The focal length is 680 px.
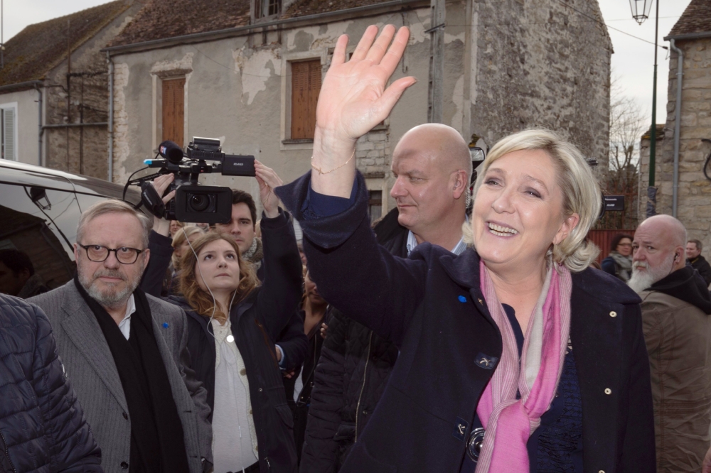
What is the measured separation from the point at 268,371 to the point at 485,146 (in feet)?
35.5

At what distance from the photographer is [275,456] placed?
3.57 metres

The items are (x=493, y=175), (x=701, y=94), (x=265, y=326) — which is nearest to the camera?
(x=493, y=175)

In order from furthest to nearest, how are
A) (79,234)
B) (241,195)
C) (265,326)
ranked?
(241,195) > (265,326) > (79,234)

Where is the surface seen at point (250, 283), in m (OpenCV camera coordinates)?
(-0.63, 0.28, 4.07)

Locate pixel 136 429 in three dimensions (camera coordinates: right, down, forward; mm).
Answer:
(-945, 832, 2922)

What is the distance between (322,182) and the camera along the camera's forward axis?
5.32ft

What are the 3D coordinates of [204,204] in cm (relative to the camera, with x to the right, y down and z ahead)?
(-82, -17, 366)

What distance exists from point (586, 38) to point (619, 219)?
5258 mm

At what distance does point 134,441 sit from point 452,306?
1704 millimetres

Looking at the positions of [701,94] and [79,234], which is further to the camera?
[701,94]

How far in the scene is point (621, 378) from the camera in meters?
2.05

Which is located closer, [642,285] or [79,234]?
[79,234]

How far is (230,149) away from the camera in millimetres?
16516

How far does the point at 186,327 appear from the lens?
3447 millimetres

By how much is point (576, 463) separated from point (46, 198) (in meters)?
3.27

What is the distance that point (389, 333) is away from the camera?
75.0 inches

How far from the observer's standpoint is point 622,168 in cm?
2664

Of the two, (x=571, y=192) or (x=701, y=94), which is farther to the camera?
(x=701, y=94)

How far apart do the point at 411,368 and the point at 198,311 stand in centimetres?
221

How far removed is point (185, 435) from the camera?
10.2ft

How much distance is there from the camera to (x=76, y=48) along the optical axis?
68.5 ft

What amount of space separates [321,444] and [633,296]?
158 centimetres
